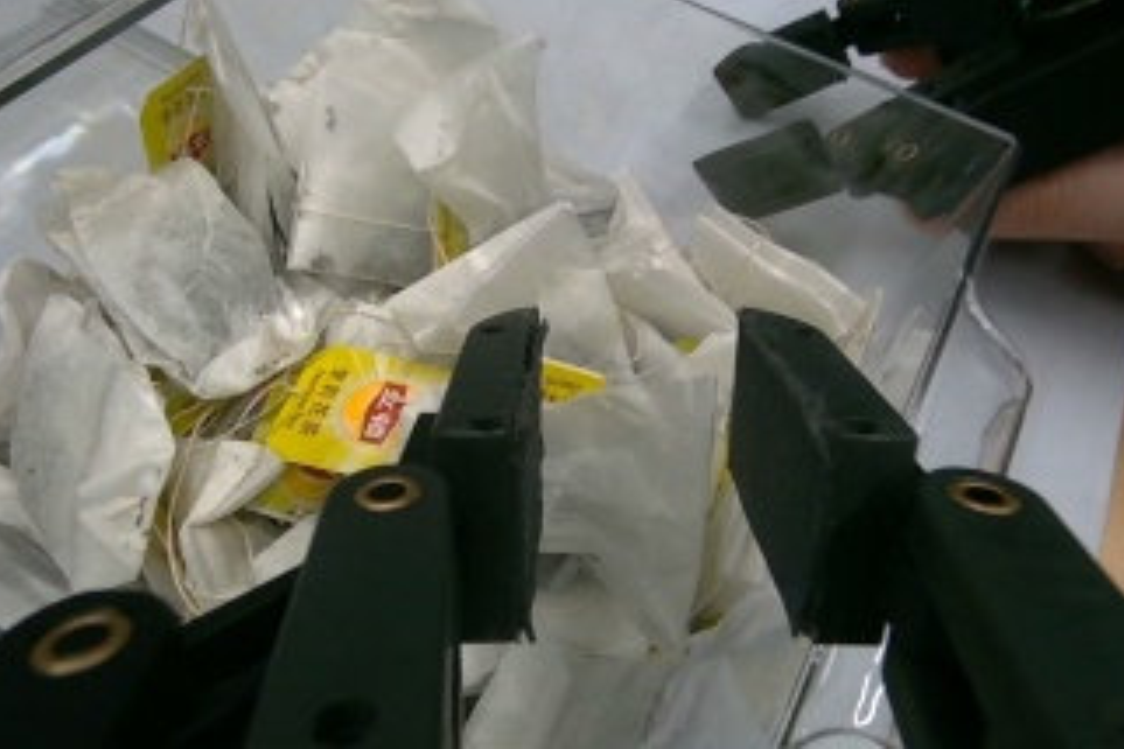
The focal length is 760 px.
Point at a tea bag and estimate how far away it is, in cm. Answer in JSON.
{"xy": [92, 435], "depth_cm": 13.2}
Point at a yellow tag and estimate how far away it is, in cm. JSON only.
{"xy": [180, 103], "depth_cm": 15.7}
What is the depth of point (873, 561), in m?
0.074
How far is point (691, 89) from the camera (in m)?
0.159
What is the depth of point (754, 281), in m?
0.158
